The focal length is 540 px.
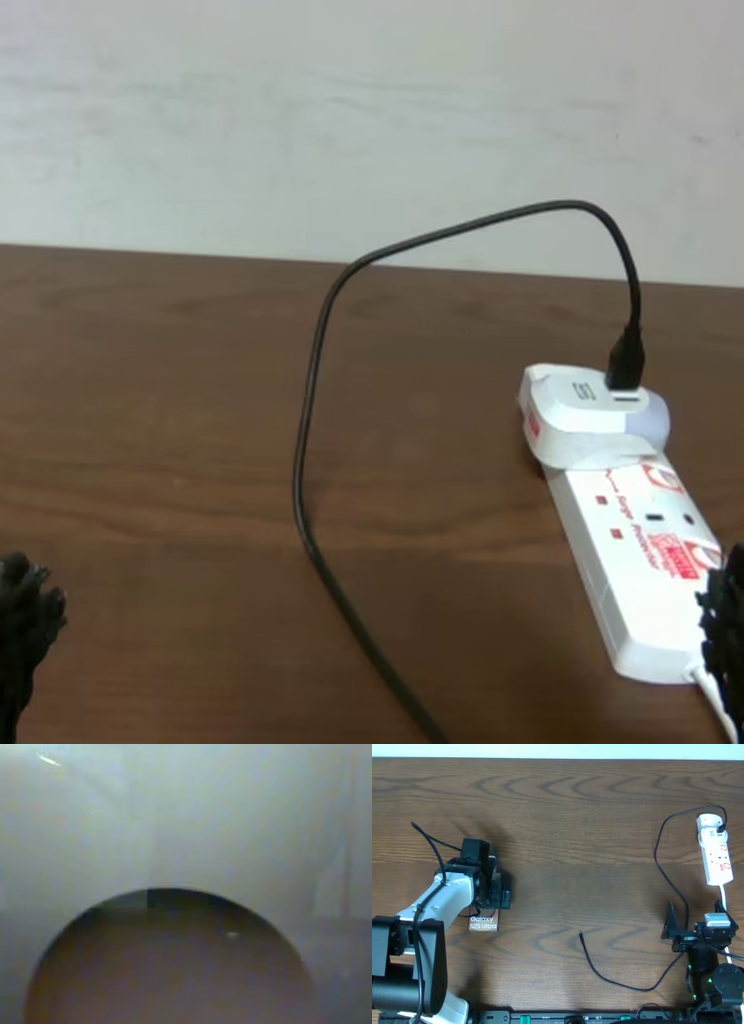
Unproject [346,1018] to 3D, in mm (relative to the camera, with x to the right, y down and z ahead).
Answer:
(24, 20, 80)

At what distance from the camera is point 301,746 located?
2.81 inches

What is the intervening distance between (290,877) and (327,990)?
0.061 ft

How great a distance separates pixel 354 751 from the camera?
7.1 cm

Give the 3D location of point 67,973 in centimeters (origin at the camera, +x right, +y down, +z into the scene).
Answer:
(-1.8, 1.4, 8.0)

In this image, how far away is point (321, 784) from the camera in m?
0.072

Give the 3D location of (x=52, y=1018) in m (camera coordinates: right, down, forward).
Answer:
(-0.021, 0.021, 0.082)

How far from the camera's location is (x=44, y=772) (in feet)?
0.242

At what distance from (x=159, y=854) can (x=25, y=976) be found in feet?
0.090

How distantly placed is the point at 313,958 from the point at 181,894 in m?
0.022

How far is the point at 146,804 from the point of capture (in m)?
0.074

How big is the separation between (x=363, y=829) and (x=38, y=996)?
53mm

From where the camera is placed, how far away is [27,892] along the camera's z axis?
0.077 metres

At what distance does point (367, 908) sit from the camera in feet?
0.249

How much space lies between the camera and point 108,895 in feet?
0.252

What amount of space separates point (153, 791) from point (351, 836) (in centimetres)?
2.7

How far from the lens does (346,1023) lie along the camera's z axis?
3.14 inches
